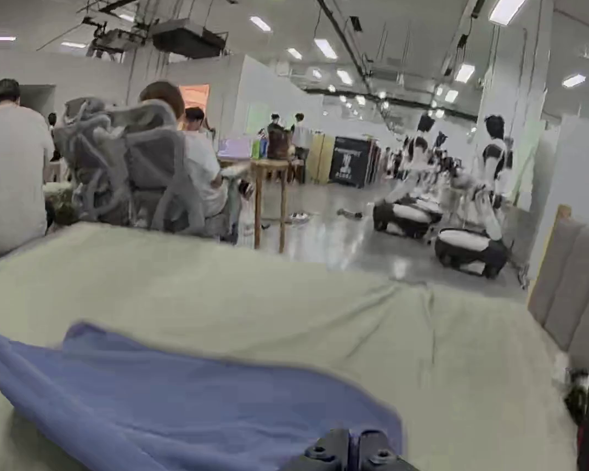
true distance point (584, 328) to point (188, 443) (centimeters)	82.4
depth reading for point (584, 328) (centimeters)	47.3
point (106, 291) depth (centimeters)	72.5
deeper of point (198, 329) and point (213, 435)	point (198, 329)
true distance point (556, 401) to point (213, 435) (centimeters)	62.0
depth reading for point (556, 401) (centimeters)	38.6
point (188, 443) depth (from camera) (centimeters)	33.3
direct distance point (221, 420)–point (106, 291) (centimeters)	53.0
